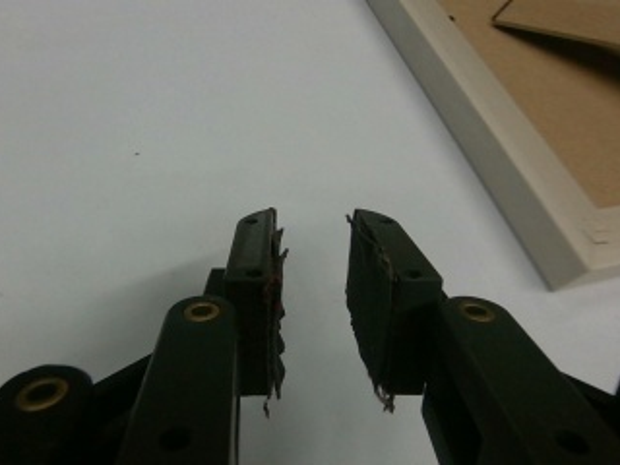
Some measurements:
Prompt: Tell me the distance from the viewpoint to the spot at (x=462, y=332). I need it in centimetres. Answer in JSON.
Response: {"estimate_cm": 6.8}

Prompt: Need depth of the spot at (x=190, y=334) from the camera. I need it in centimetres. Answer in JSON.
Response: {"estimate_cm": 6.4}

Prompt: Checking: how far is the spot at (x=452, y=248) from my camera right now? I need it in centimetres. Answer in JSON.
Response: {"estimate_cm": 16.9}

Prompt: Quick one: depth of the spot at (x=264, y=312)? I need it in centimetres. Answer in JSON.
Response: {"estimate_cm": 7.6}

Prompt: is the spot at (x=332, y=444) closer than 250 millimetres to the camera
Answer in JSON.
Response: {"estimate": true}

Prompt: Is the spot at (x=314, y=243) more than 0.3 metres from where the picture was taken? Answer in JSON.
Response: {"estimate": false}

